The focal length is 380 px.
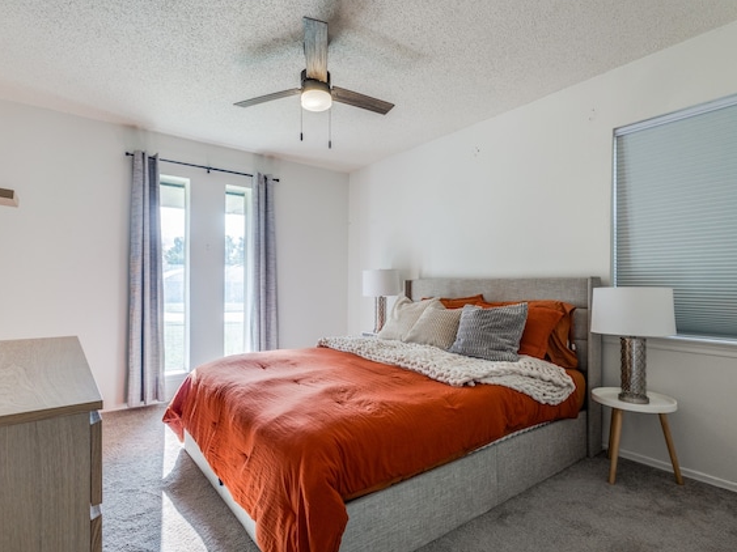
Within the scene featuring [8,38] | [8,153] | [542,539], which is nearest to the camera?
[542,539]

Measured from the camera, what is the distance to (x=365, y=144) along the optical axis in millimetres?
4224

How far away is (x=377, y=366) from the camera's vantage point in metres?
2.51

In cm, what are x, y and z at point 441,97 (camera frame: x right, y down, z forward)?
(59, -145, 315)

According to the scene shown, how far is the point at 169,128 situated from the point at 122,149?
485 mm

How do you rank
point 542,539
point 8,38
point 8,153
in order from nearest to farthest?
point 542,539 → point 8,38 → point 8,153

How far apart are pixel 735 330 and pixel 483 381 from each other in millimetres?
1584

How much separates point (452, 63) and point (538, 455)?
2566 mm

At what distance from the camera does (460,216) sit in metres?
3.85

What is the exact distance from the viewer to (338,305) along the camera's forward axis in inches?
205

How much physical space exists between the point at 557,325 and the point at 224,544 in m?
2.40

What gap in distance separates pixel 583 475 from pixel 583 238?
1.62 m

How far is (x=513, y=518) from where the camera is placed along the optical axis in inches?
77.1

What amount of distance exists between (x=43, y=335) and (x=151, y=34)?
8.57 ft

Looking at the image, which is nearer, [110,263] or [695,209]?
[695,209]

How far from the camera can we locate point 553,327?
272cm

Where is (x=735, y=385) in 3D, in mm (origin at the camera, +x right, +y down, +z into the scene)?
(2094, 627, 2307)

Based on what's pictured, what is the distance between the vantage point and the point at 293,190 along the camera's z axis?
188 inches

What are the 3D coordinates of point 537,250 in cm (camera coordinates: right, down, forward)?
(139, -21, 324)

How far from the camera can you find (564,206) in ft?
10.1

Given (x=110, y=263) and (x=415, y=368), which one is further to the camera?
(x=110, y=263)

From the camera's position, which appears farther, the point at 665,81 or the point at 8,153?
the point at 8,153

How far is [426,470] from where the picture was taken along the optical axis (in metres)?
1.75
